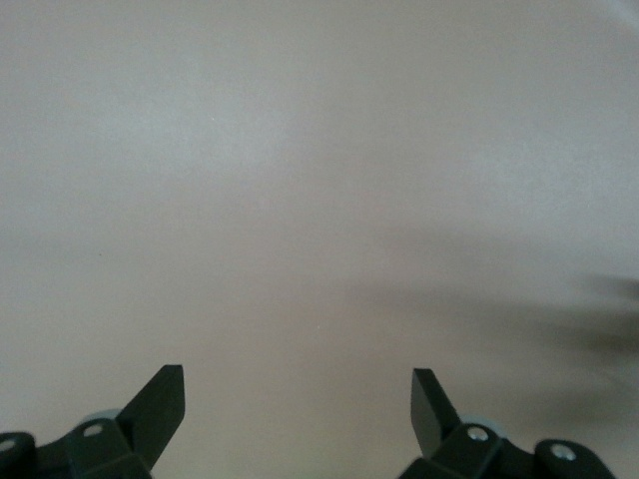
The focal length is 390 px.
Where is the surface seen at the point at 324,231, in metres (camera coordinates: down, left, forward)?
(-0.019, -0.004, 0.581)

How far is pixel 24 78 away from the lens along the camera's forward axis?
55.5cm

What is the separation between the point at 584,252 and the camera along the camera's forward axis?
22.84 inches

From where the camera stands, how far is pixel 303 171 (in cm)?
56.8

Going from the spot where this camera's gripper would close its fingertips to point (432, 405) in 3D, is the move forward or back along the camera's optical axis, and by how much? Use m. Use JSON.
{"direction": "back", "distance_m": 0.043}

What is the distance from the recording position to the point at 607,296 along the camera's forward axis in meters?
0.590

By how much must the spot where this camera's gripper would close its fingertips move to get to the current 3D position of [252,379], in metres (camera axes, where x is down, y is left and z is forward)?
(0.156, 0.103, 0.455)

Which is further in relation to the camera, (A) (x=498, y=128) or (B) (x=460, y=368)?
(B) (x=460, y=368)

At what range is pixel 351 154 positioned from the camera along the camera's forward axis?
1.849 feet

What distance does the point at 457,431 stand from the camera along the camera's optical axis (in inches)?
4.30

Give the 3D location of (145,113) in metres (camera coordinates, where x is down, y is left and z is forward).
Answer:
(-0.190, 0.258, 0.560)

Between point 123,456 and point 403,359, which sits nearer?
point 123,456

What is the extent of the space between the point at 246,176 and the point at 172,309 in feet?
0.787

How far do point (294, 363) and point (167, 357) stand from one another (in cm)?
20.3

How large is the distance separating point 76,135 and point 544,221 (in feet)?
2.317

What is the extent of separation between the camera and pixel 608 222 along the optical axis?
1.879ft

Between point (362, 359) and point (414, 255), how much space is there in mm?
183

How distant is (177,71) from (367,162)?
30.3 centimetres

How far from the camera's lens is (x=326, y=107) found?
0.554m

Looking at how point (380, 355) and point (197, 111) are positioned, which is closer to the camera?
point (197, 111)

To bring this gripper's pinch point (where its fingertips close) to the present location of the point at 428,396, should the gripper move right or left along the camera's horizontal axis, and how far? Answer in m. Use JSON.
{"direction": "right", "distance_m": 0.045}

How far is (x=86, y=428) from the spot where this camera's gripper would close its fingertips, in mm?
82

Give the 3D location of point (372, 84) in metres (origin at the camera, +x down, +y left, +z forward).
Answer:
(-0.227, -0.072, 0.549)

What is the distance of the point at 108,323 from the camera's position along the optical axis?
60.9cm

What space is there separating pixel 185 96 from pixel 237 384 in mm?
449
